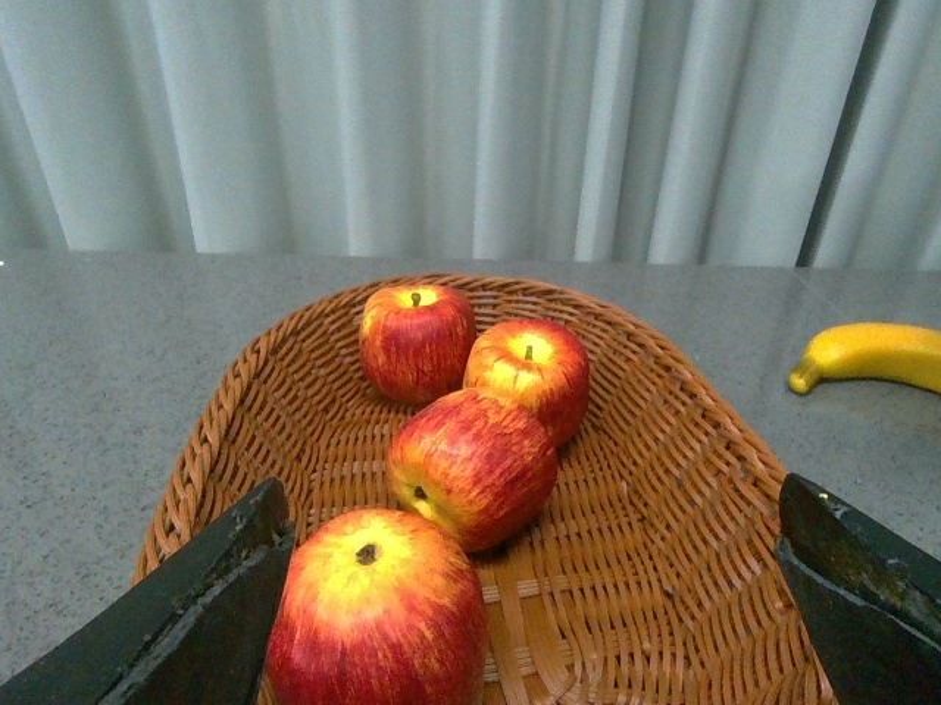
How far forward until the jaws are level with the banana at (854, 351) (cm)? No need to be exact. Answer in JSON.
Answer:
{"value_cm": 28}
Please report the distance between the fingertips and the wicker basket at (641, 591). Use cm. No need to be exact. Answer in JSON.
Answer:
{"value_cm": 18}
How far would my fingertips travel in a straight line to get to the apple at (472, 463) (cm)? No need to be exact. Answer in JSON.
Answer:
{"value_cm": 13}
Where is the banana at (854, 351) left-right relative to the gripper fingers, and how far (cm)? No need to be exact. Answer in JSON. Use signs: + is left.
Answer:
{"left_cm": -26}
